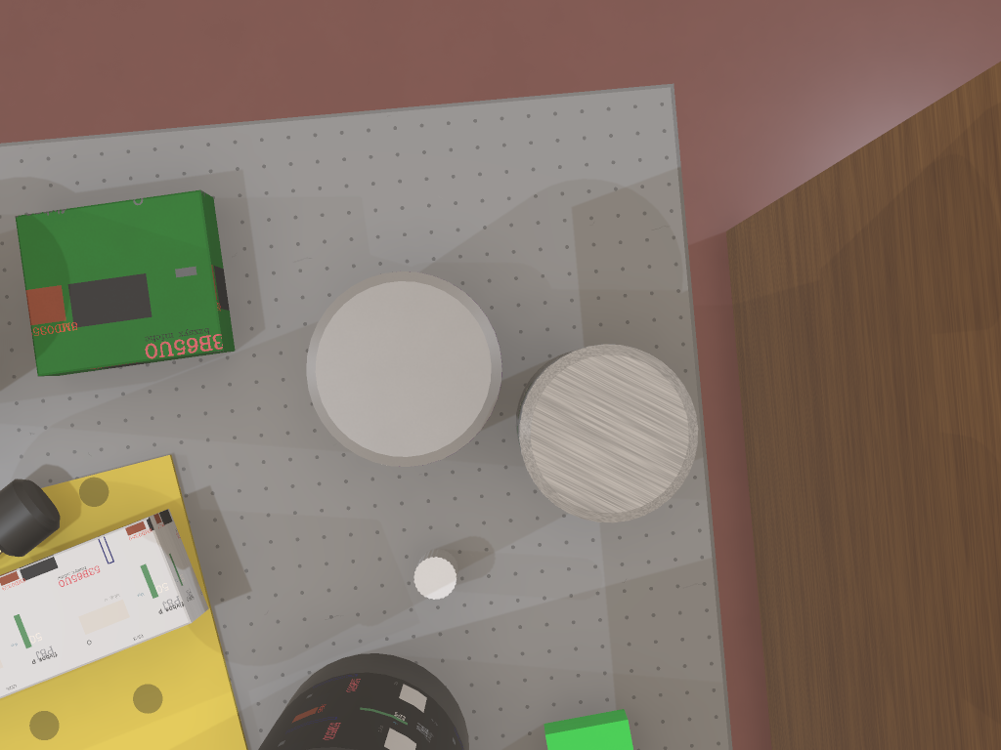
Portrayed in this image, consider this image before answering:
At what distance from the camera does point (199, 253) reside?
592 millimetres

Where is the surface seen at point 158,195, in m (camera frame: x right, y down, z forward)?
(-0.149, -0.078, 0.593)

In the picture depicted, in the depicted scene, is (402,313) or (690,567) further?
(690,567)

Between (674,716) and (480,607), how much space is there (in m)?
0.102

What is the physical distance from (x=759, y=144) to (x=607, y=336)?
97.0 cm

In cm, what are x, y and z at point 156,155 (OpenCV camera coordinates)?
(-15.6, -10.0, 62.0)

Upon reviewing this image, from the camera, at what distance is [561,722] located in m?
0.618

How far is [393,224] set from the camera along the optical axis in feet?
2.036

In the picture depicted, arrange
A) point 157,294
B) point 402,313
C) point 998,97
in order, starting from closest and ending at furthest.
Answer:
point 402,313, point 157,294, point 998,97

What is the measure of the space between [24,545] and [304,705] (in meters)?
0.152

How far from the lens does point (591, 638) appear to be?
0.621m

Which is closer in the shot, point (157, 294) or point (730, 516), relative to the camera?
point (157, 294)

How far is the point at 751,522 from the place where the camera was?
1530 mm

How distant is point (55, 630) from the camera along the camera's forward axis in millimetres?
582

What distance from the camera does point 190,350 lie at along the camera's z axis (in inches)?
23.33

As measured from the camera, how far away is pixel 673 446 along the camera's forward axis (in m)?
0.499

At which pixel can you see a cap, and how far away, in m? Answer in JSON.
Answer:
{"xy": [436, 574], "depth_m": 0.595}

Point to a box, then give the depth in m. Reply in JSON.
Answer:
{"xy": [124, 283], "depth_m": 0.593}

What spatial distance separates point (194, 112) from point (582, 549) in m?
1.053
